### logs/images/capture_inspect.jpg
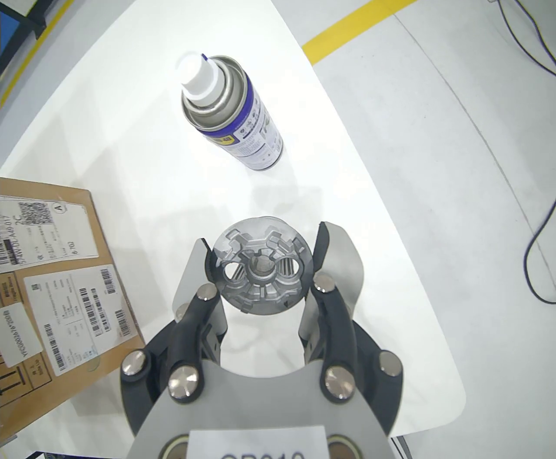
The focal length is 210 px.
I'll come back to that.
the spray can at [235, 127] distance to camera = 12 cm
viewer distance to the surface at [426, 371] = 18 cm
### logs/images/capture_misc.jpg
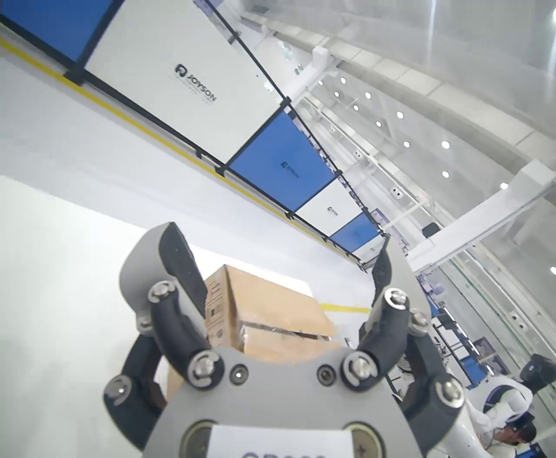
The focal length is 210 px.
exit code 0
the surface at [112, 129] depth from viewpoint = 157 cm
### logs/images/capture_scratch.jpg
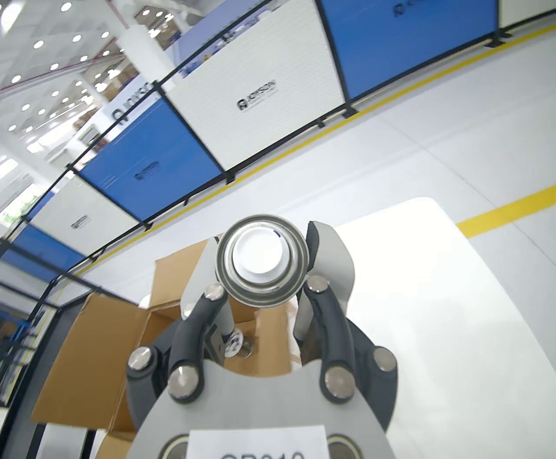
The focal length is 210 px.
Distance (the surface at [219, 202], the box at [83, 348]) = 211 cm
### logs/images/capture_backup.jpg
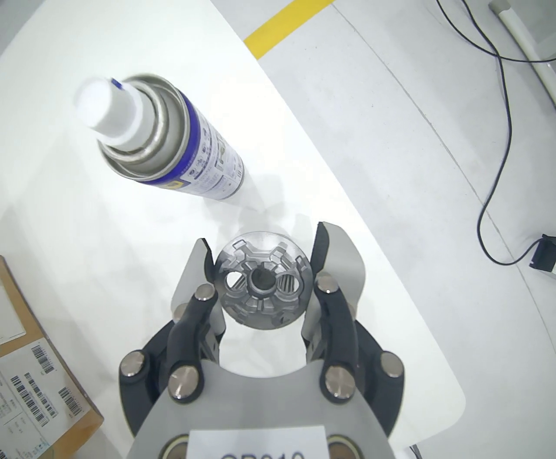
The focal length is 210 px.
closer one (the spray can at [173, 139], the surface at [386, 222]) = The spray can at [173, 139]
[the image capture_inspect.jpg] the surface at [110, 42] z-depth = 26 cm
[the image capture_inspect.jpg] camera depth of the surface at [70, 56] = 126 cm
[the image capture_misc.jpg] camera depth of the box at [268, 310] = 38 cm
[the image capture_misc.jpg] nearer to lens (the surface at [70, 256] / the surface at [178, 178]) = The surface at [70, 256]
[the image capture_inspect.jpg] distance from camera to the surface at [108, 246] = 28 cm
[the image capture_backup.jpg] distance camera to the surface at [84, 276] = 21 cm
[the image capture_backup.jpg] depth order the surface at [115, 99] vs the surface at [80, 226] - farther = The surface at [80, 226]
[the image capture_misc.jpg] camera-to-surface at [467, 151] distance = 693 cm
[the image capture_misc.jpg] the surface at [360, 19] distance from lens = 690 cm
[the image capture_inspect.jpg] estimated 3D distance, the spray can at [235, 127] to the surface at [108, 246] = 27 cm
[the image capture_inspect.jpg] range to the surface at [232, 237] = 10 cm
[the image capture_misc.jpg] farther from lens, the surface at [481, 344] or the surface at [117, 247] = The surface at [481, 344]
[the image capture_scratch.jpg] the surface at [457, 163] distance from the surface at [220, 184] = 229 cm
